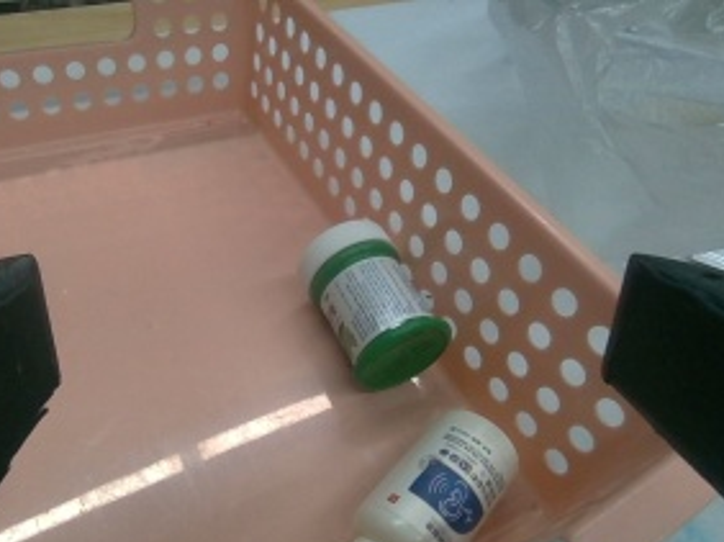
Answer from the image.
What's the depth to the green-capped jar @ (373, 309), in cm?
19.5 cm
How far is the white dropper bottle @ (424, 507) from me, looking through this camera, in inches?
6.1 in
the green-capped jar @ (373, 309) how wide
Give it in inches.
1.4 in
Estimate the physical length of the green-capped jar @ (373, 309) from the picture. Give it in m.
0.064 m
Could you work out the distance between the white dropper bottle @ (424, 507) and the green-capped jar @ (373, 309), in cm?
6.8 cm
